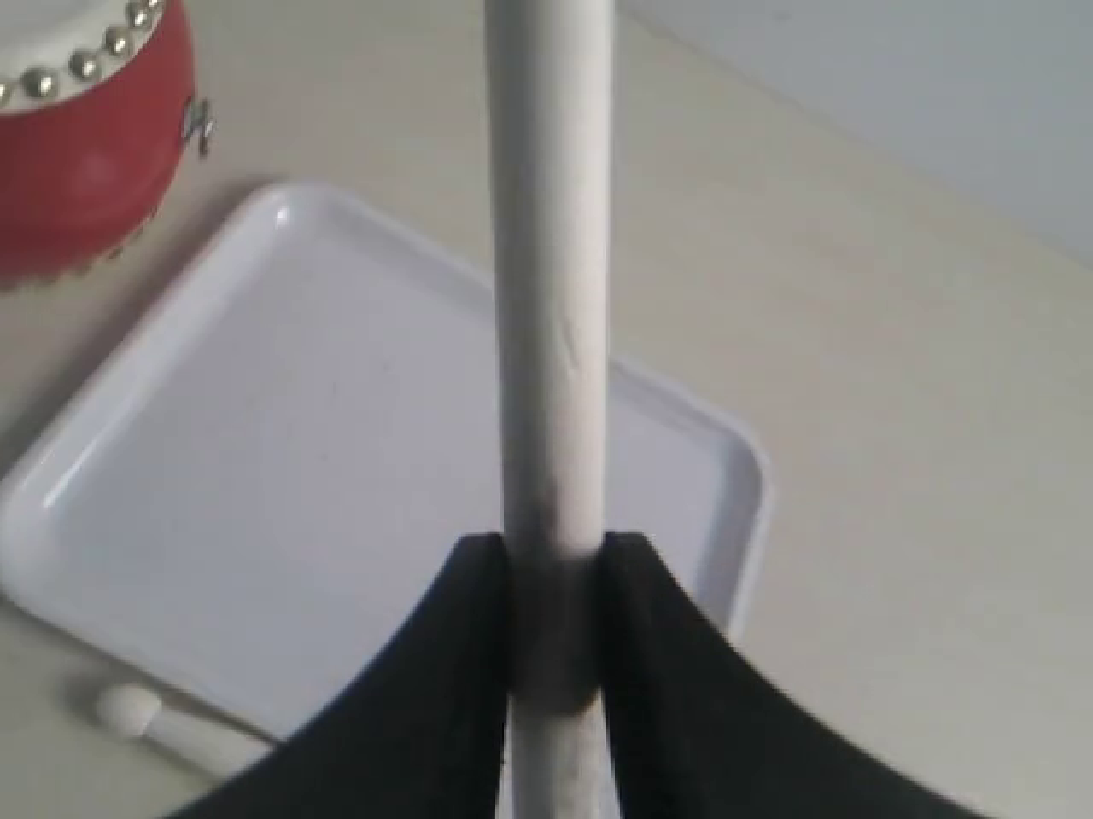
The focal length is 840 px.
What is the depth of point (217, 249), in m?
0.338
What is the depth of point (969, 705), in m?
0.372
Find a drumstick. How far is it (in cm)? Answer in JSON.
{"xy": [549, 46], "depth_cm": 8.1}
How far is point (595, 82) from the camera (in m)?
0.084
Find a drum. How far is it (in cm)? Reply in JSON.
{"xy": [99, 110], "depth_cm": 25.7}
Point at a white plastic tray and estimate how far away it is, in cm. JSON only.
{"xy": [245, 502], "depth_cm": 30.2}
